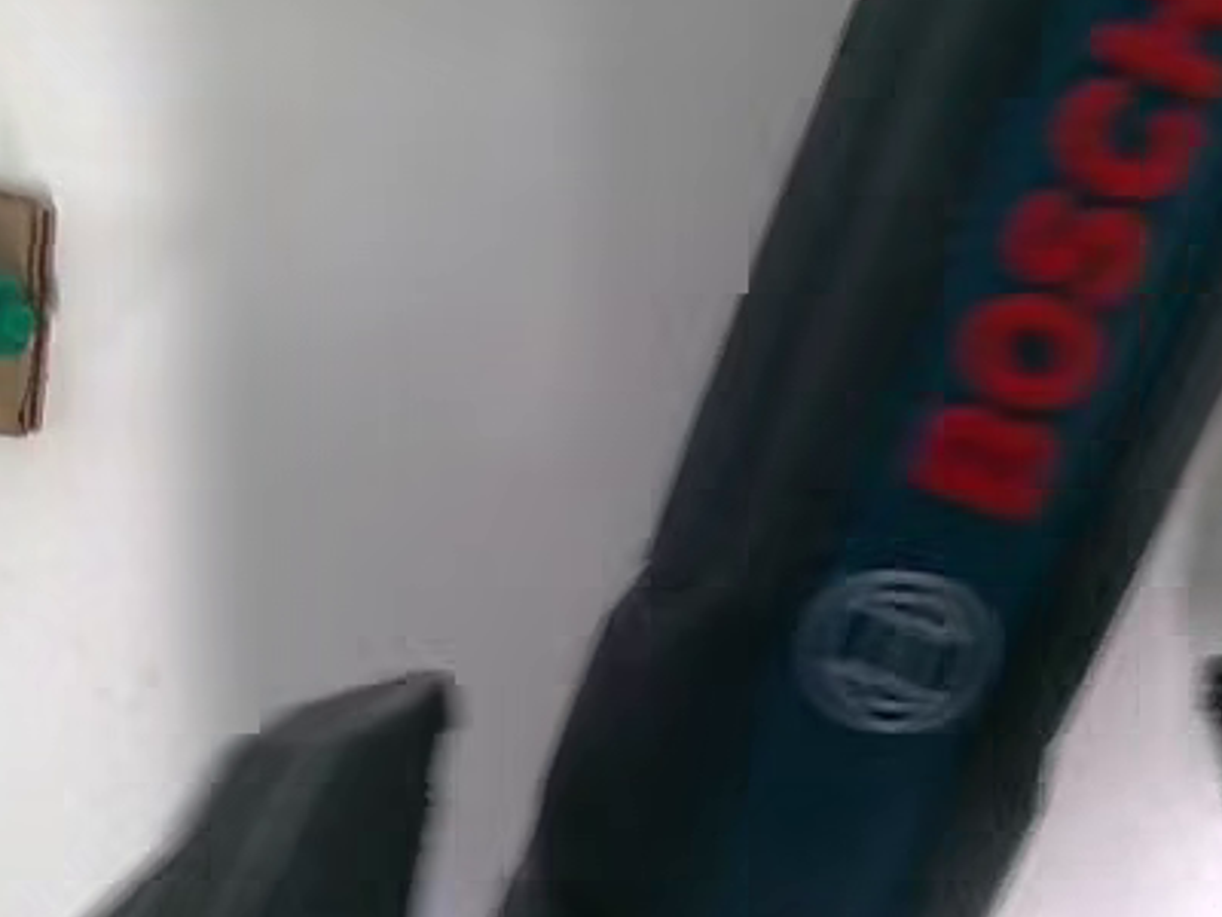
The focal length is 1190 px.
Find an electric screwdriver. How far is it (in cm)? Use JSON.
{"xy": [1092, 102], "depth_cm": 7.6}
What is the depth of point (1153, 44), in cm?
7.4
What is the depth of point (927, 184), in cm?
7.3
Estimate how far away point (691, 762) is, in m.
0.082
